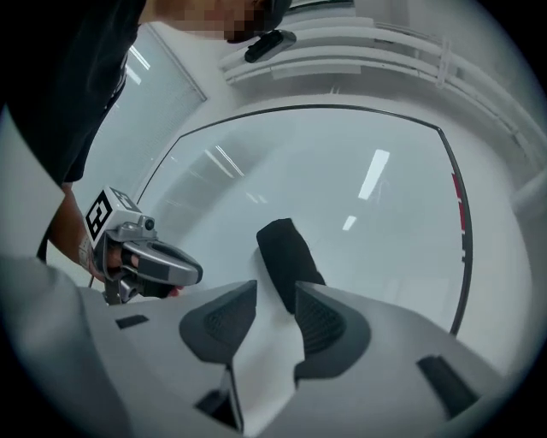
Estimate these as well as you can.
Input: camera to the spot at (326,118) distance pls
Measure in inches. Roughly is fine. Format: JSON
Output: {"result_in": 10}
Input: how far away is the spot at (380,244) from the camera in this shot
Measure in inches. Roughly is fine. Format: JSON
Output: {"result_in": 6}
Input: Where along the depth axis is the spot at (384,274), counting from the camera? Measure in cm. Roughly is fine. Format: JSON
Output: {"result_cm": 13}
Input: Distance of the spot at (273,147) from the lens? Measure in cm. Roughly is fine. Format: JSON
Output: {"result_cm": 28}
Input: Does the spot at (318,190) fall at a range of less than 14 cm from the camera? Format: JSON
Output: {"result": false}
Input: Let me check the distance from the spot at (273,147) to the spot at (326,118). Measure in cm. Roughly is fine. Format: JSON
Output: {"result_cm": 16}
